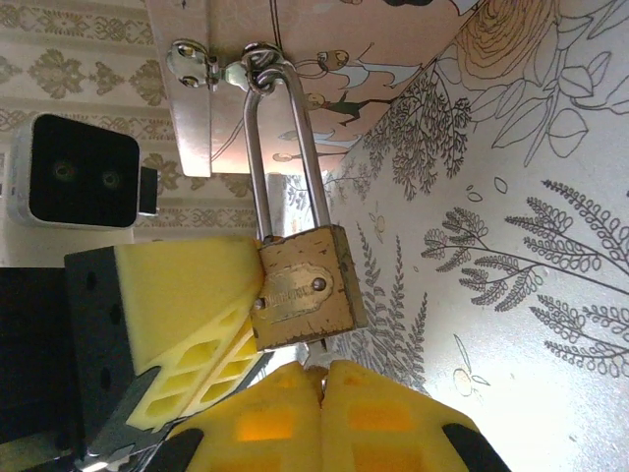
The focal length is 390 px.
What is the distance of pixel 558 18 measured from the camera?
0.079m

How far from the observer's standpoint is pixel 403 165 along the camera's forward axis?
0.474 feet

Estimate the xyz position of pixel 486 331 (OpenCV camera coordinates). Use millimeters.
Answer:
(45, 26, 102)

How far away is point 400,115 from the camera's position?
0.481 ft

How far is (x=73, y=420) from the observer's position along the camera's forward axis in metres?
0.104

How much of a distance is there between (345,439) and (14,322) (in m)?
0.104

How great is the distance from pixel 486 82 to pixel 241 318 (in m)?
0.087

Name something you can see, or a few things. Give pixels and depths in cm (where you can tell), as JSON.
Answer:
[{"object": "floral-patterned desk", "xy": [531, 247], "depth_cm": 8.7}, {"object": "thin silvery shackle", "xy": [286, 147]}, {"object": "metal hasp", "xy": [192, 61], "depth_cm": 11.7}, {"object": "small brass-coloured padlock", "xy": [300, 296], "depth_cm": 8.4}]

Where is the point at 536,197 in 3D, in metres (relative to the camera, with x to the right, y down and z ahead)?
(0.049, -0.009, 0.086)

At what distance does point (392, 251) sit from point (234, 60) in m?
0.090

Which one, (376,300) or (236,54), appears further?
(376,300)

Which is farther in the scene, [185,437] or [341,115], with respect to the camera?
[341,115]

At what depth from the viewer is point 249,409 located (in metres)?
0.070

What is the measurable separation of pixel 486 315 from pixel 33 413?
0.128 m

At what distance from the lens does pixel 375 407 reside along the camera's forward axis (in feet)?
0.231

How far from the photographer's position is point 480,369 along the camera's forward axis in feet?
0.342

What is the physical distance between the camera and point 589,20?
0.073m

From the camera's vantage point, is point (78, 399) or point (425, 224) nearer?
point (78, 399)
